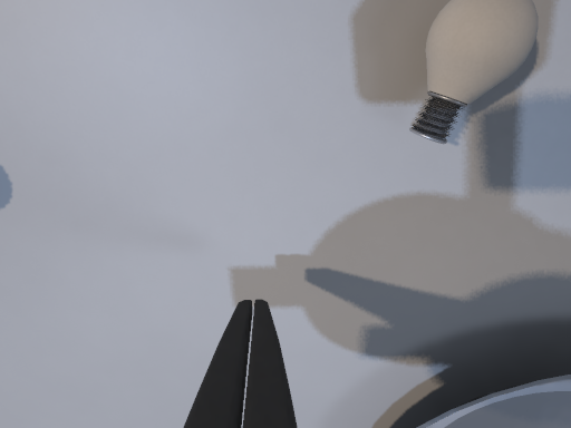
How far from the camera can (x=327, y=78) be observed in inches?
3.94

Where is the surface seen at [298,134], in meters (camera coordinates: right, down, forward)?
(0.004, -0.027, 0.108)

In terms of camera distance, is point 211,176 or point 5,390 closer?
point 211,176

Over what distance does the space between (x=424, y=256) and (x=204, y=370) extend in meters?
0.12

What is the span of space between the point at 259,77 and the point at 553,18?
8.9cm

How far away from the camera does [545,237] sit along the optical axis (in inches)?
5.09

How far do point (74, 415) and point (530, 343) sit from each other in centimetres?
25.0

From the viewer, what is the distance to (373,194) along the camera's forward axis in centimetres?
11.9

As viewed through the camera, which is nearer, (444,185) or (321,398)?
(444,185)

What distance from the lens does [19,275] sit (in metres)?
0.14

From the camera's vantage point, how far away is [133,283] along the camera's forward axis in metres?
0.14

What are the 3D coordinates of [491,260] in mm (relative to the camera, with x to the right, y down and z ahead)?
(87, 20, 134)

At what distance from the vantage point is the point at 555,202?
12.2cm

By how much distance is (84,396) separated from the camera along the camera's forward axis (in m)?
0.17

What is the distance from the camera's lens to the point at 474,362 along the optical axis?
0.17 metres

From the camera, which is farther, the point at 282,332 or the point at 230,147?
the point at 282,332

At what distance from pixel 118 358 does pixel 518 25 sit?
200 mm

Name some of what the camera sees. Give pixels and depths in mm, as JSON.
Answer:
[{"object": "bulb", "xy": [472, 56], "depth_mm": 77}]
